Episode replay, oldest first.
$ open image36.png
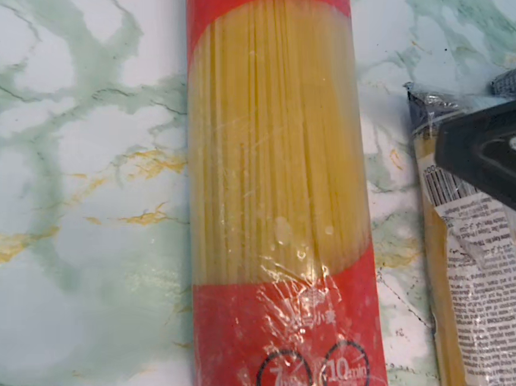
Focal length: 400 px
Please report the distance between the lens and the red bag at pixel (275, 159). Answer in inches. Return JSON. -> {"answer_in": 6.2}
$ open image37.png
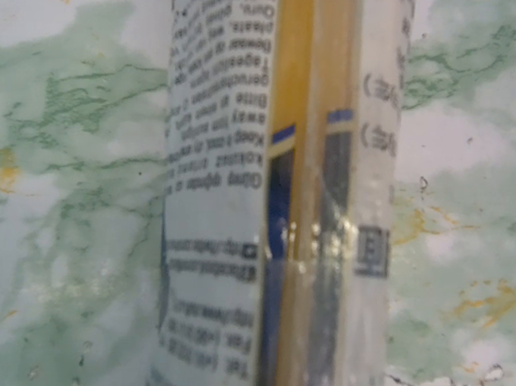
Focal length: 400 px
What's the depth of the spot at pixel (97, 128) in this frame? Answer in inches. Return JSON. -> {"answer_in": 4.5}
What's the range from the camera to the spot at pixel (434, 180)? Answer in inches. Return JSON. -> {"answer_in": 4.7}
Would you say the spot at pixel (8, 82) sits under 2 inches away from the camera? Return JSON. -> {"answer": false}
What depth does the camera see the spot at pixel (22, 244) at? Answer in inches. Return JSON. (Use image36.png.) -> {"answer_in": 5.9}
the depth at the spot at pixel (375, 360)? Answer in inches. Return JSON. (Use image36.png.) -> {"answer_in": 6.3}
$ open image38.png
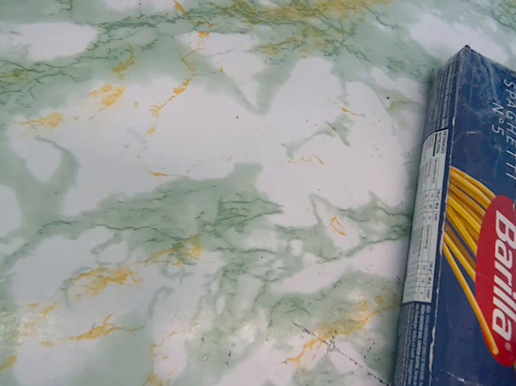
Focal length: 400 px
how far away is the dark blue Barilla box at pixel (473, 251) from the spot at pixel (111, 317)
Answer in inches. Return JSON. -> {"answer_in": 7.2}
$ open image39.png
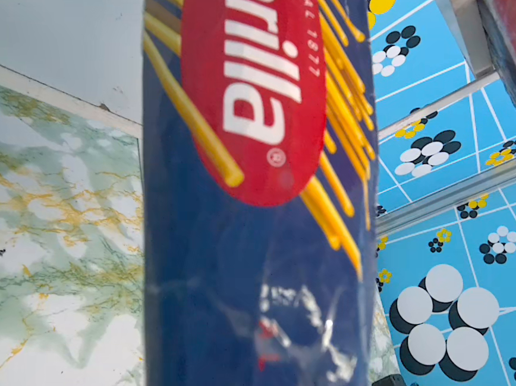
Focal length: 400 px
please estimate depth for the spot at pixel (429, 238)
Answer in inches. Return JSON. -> {"answer_in": 36.8}
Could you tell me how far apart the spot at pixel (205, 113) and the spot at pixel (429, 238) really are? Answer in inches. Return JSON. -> {"answer_in": 38.1}
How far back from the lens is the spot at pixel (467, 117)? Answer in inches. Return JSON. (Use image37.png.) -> {"answer_in": 4.9}
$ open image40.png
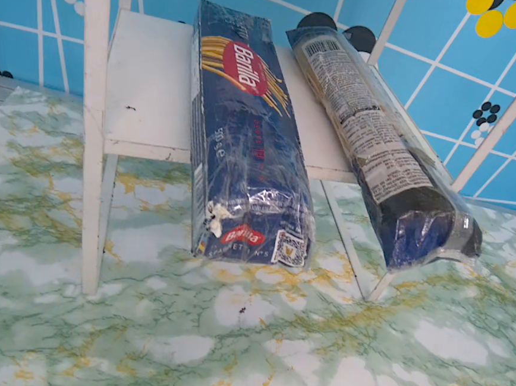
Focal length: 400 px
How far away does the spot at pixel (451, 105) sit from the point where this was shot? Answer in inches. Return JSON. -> {"answer_in": 23.0}
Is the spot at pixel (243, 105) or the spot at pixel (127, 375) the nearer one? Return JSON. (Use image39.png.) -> {"answer": "spot at pixel (243, 105)"}
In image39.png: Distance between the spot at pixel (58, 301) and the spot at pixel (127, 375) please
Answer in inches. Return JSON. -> {"answer_in": 3.3}
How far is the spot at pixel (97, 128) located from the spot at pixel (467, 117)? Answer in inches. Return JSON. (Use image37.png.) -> {"answer_in": 4.4}
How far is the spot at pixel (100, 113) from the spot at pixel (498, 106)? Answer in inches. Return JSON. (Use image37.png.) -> {"answer_in": 4.8}
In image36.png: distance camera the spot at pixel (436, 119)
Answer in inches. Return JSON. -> {"answer_in": 8.2}
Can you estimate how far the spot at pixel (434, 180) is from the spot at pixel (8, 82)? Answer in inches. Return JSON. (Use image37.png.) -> {"answer_in": 5.0}
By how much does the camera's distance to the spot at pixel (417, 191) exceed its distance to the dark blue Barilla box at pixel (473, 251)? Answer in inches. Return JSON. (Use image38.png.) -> {"answer_in": 1.5}
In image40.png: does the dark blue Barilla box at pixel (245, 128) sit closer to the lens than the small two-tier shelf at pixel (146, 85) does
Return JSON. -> {"answer": true}
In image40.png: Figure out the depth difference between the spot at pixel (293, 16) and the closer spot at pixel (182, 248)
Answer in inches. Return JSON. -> {"answer_in": 3.5}
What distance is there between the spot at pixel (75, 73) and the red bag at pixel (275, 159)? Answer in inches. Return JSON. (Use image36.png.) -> {"answer_in": 3.6}
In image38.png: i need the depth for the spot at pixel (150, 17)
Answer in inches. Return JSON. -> {"answer_in": 9.3}
